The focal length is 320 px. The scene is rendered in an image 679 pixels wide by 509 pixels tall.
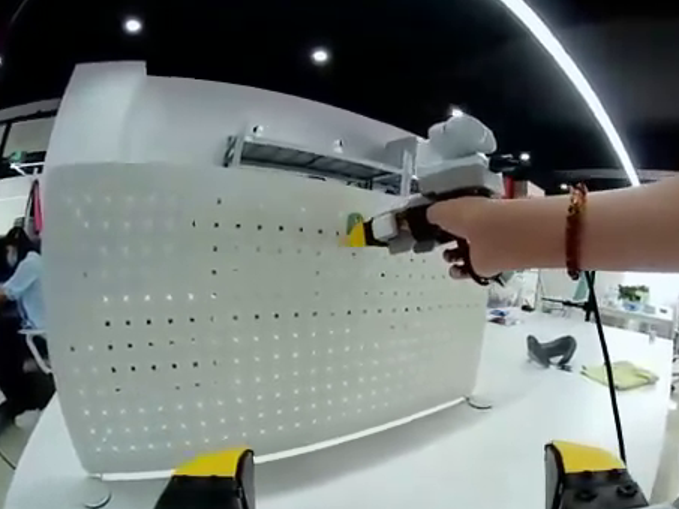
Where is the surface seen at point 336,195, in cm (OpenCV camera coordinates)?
(-0.5, -7.6, 40.4)

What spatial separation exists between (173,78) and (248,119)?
881 millimetres

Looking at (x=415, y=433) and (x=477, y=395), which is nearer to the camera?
(x=415, y=433)

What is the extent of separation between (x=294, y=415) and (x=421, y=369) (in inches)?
9.21

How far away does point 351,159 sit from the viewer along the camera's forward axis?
2.605 metres

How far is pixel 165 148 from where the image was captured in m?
2.312

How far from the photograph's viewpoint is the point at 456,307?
1.742 feet

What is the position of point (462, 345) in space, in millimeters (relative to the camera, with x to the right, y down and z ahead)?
(231, 169, 549)

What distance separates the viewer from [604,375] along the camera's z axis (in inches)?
24.34

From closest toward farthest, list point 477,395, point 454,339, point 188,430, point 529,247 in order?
point 529,247, point 188,430, point 454,339, point 477,395

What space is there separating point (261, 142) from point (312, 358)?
6.802ft

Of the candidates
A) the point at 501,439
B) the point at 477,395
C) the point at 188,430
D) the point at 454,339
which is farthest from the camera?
the point at 477,395

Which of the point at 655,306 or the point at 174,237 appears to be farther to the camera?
the point at 655,306

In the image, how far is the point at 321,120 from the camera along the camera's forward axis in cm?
304.2

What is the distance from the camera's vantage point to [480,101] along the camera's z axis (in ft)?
10.358

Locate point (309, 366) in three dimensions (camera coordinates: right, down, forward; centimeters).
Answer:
(-4.2, 14.3, 39.5)

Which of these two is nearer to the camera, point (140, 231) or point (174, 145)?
point (140, 231)

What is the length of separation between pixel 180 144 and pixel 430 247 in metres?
2.701

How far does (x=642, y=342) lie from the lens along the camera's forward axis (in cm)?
95.8

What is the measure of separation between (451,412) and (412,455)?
0.561ft

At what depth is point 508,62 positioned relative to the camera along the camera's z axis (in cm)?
232.8

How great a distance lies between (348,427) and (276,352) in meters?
0.175

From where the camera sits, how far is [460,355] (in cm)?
54.9
